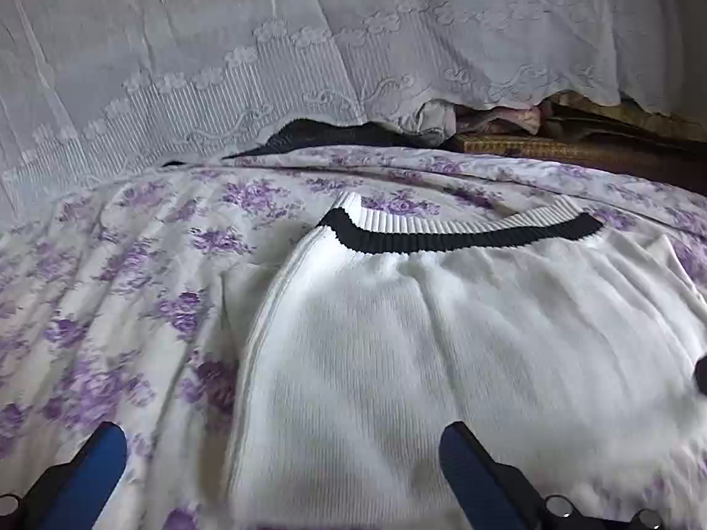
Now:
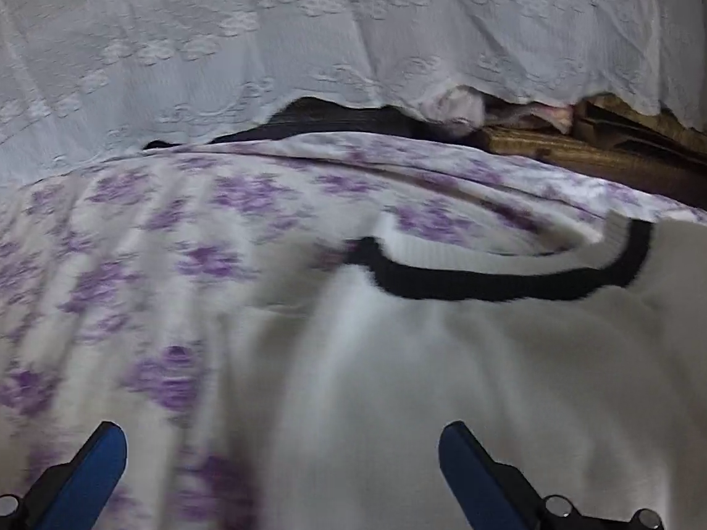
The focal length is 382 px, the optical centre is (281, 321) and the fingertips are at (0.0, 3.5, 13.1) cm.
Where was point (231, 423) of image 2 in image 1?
[225, 339]
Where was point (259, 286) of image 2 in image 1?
[254, 256]
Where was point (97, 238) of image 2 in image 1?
[124, 231]
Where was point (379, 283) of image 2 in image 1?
[343, 240]
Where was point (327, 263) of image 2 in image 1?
[305, 233]
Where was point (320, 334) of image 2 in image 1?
[295, 275]
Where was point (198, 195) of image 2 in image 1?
[208, 196]
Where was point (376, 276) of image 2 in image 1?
[341, 235]
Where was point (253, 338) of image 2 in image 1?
[244, 282]
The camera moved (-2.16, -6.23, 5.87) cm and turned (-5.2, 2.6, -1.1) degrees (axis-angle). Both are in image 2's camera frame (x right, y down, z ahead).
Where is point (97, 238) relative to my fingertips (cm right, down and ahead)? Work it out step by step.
Match in image 1: (124, 231)
Lens distortion: noticeable, but triangulation still works here
Without the rotation = (124, 231) rotated by (5.2, -2.6, 1.1) degrees = (101, 188)
Shift in y = 188 - 238 = -50 px
Pixels from centre = 188 - 321 = -133 px
Depth = (focal length * move down - pixels from centre * move ahead) / shift = (382 * (-6.23) - (-133) * 5.87) / (-50) = (-2379.86 - (-780.71)) / (-50) = -1599.15 / (-50) = 32.0 cm
Right of the camera ≈ -17.1 cm
Down from the camera ≈ -7.7 cm
Offset = (right, down, depth) - fingertips = (-17.1, -7.7, 32.0) - (0.0, 3.5, 13.1) = (-17.1, -11.2, 18.9) cm
Would the fingertips close on that exact spot? no
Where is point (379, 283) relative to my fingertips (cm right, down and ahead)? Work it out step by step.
Match in image 1: (343, 240)
Lens distortion: small
Without the rotation = (343, 240) rotated by (5.2, -2.6, 1.1) degrees = (328, 205)
Shift in y = 205 - 283 = -78 px
Pixels from centre = 205 - 321 = -116 px
Depth = (focal length * move down - pixels from centre * move ahead) / shift = (382 * (-6.23) - (-116) * 5.87) / (-78) = (-2379.86 - (-680.92)) / (-78) = -1698.94 / (-78) = 21.8 cm
Right of the camera = (x - centre x) * depth / focal length = (379 - 281) * 21.8 / 382 = 5.6 cm
Down from the camera = (y - centre y) * depth / focal length = (283 - 321) * 21.8 / 382 = -2.2 cm
Offset = (right, down, depth) - fingertips = (5.6, -2.2, 21.8) - (0.0, 3.5, 13.1) = (5.6, -5.7, 8.7) cm
Would the fingertips close on that exact spot? no
